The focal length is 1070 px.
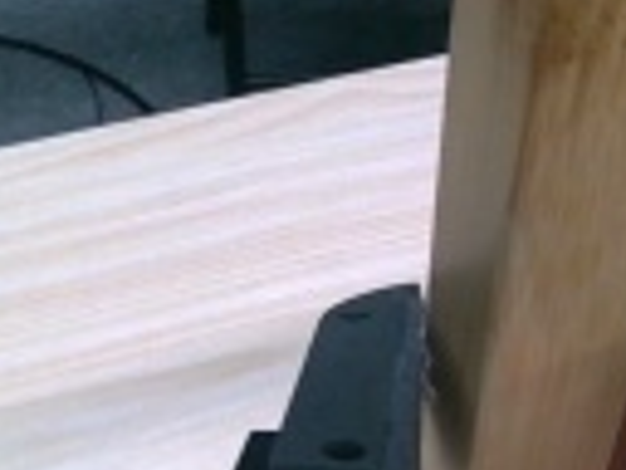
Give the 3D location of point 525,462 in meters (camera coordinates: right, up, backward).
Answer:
(0.020, -0.022, -0.098)

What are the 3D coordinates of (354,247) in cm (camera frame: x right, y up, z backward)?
(1.4, -0.4, -33.2)

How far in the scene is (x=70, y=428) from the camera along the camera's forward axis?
0.282 meters

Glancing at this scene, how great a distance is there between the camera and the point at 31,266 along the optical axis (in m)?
0.325

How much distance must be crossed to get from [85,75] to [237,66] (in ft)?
1.292

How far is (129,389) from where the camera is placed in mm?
291

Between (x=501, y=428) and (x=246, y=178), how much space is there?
0.874 ft

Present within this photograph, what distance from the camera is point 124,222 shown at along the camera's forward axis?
0.339 meters

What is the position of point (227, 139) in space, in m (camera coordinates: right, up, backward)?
(-0.027, 0.031, -0.370)

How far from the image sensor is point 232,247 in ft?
1.087

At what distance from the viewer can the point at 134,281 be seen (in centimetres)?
32.1

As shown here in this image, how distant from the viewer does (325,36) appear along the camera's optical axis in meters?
1.552

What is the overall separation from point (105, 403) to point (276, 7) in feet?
4.477

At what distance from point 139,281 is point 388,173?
3.59 inches

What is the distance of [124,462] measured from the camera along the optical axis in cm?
27.5

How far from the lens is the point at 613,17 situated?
0.232 feet
